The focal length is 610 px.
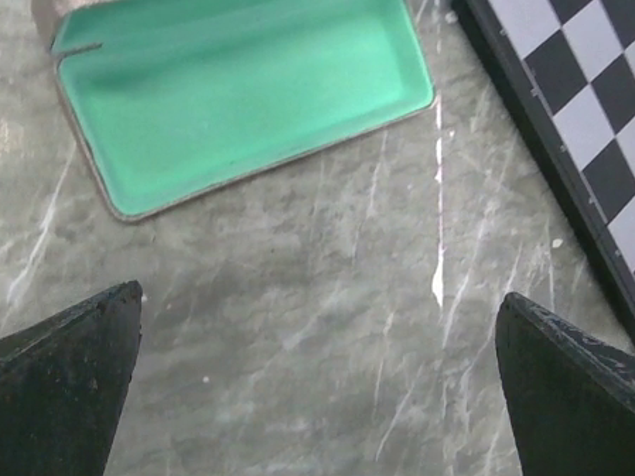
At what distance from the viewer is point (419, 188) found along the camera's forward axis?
0.309 meters

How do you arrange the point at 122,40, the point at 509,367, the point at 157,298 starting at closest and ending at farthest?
the point at 509,367 → the point at 122,40 → the point at 157,298

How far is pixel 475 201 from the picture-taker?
1.067 ft

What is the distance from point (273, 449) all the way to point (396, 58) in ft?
0.633

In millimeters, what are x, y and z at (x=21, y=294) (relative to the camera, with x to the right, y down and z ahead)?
(-111, 21, 234)

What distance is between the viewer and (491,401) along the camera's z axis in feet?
1.093

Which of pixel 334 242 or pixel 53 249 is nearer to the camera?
pixel 53 249

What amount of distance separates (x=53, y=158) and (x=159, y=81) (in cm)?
5.2

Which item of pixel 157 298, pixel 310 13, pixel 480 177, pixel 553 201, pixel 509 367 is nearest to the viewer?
pixel 509 367

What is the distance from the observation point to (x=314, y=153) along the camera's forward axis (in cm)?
28.3

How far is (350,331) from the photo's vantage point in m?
0.294

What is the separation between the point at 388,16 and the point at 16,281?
19.9cm

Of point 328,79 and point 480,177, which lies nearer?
point 328,79

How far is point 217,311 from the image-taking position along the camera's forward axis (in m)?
0.266

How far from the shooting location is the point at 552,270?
350 mm

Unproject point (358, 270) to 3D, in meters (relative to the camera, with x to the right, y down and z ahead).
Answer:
(0.020, 0.016, 0.296)

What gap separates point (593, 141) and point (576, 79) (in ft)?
0.118

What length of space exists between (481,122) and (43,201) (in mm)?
219

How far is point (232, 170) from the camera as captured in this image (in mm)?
266

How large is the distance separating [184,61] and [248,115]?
0.114 ft

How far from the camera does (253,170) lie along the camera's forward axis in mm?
265

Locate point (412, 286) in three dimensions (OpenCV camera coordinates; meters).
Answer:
(0.048, 0.024, 0.309)

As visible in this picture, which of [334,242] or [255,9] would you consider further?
[334,242]
